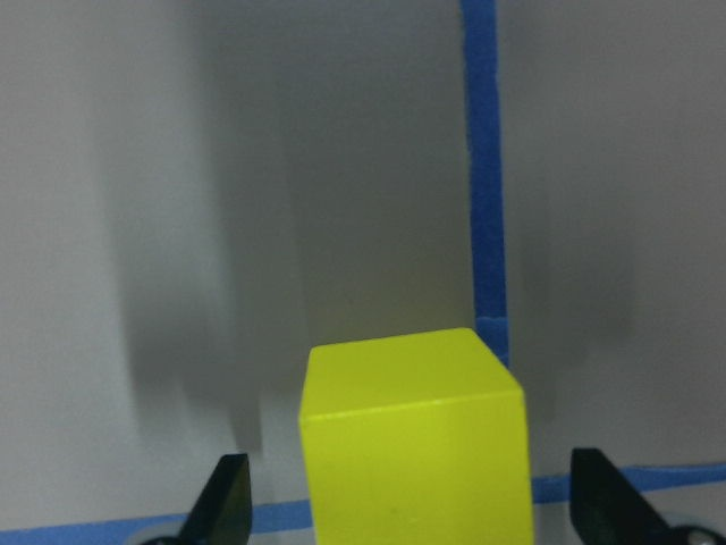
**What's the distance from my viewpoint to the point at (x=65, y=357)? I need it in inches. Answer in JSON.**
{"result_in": 6.3}

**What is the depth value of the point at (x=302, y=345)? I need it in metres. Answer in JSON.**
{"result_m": 0.162}

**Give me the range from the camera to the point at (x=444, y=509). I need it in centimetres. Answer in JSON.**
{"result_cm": 11.8}

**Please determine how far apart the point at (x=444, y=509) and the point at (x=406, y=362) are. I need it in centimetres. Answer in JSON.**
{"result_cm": 3.7}

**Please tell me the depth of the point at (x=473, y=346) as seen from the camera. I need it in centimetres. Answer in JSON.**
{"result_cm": 14.6}

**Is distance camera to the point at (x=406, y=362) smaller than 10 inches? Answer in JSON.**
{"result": true}

